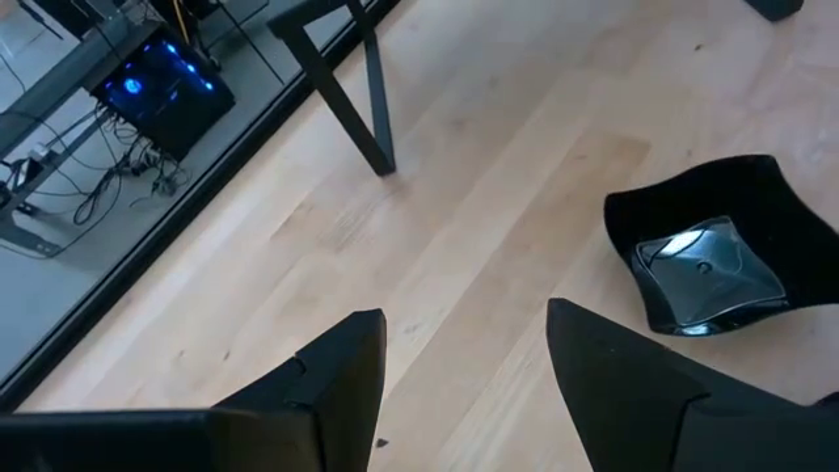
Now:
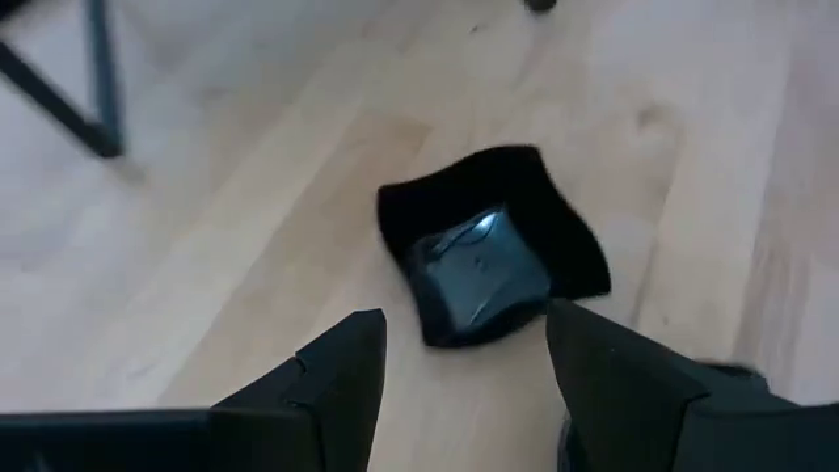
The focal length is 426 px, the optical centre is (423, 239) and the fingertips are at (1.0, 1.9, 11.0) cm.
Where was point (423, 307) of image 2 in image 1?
[646, 300]
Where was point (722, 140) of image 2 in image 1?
out of view
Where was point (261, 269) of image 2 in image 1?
[500, 258]
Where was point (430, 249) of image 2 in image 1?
[652, 252]
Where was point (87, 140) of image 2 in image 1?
[370, 163]
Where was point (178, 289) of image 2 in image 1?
[435, 271]
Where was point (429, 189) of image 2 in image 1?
[650, 198]
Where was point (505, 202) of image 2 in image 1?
[730, 212]
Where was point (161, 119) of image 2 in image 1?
[421, 146]
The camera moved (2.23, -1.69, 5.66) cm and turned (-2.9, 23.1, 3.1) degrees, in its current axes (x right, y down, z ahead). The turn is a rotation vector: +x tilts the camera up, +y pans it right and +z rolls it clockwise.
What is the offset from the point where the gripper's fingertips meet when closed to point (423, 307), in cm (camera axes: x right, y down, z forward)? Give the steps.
Same point in image 1: (646, 300)
Lens distortion: small
Corrected for the turn = (646, 300) rotated by (2.9, -23.1, -3.1) degrees = (458, 266)
Shift in y = 266 - 307 = -41 px
Pixels from centre = 266 - 239 = 27 px
Depth = (focal length * move down - pixels from centre * move ahead) / shift = (426 * (-1.69) - 27 * 5.66) / (-41) = (-719.94 - 152.82) / (-41) = -872.76 / (-41) = 21.3 cm
Right of the camera = (x - centre x) * depth / focal length = (423 - 423) * 21.3 / 426 = 0.0 cm
Down from the camera = (y - centre y) * depth / focal length = (307 - 239) * 21.3 / 426 = 3.4 cm
From the fingertips = (right, down, depth) - fingertips = (0.0, 3.4, 21.3) - (1.0, 1.9, 11.0) = (-1.0, 1.5, 10.3) cm
Would the fingertips close on that exact spot? no
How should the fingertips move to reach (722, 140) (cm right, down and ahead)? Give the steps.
Same point in image 1: out of view, so can't triangulate
Estimated depth ≈ 25.9 cm
Right of the camera ≈ 18.5 cm
Down from the camera ≈ -6.1 cm
From the fingertips = (right, down, depth) - fingertips = (18.5, -6.1, 25.9) - (1.0, 1.9, 11.0) = (17.5, -8.0, 14.9) cm
Would the fingertips close on that exact spot? no
